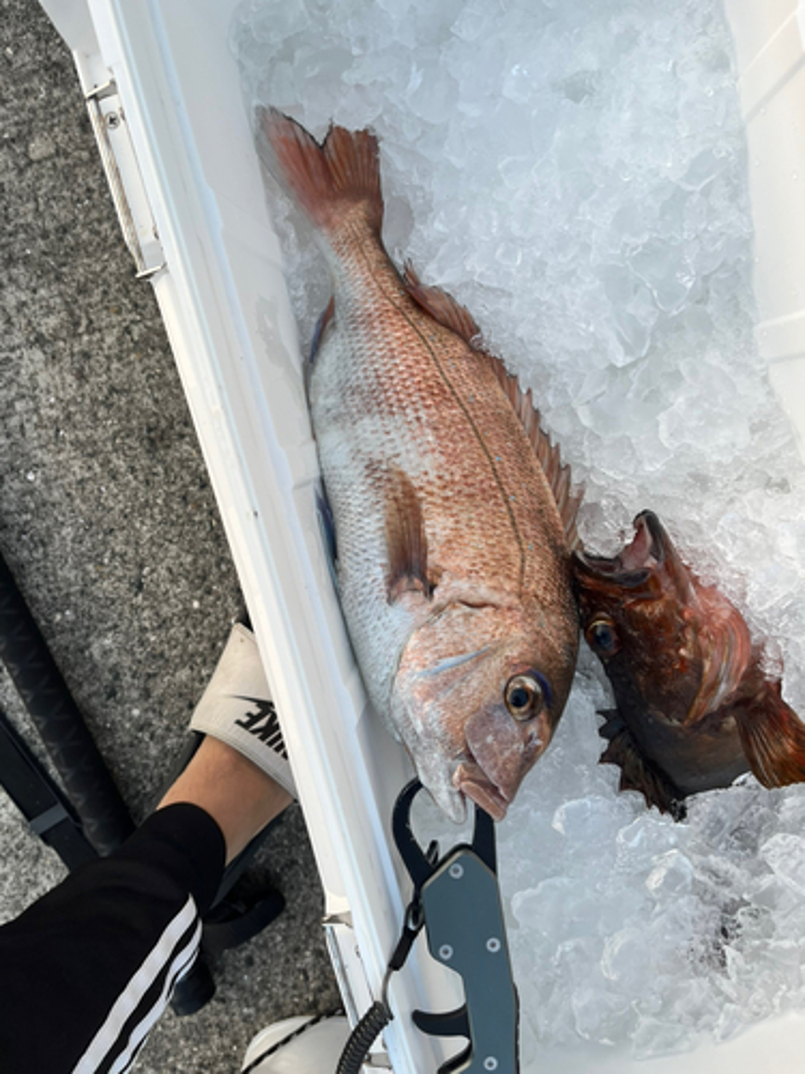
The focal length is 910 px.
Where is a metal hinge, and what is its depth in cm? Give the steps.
Position in the image: (125, 179)
Edges: (99, 86), (151, 276)
Apparent span = √((151 - 99)² + (276 - 86)²) = 197 px
Real span ≈ 12.5 cm
Depth = focal length · real span / apparent span = 910 · 12.5 / 197 = 57.7 cm
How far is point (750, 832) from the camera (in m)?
0.782
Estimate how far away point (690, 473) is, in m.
0.767
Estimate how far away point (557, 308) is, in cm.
75.8
